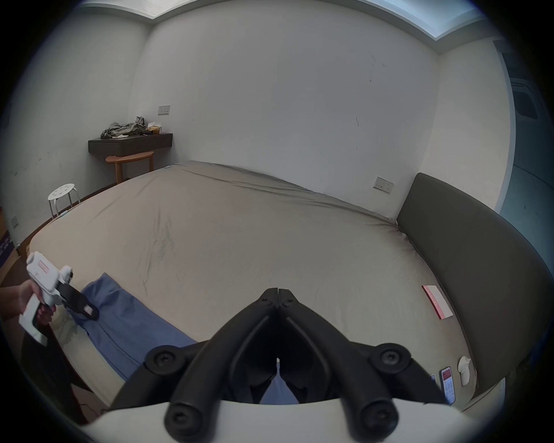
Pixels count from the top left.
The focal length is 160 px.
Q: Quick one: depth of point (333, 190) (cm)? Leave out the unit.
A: 128.3
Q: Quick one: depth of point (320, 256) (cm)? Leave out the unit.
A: 59.7
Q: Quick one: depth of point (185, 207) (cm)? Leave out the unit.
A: 66.6
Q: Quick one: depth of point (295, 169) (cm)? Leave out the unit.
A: 126.6
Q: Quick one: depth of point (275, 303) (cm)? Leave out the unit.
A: 9.0
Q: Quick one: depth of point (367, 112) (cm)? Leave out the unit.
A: 94.1
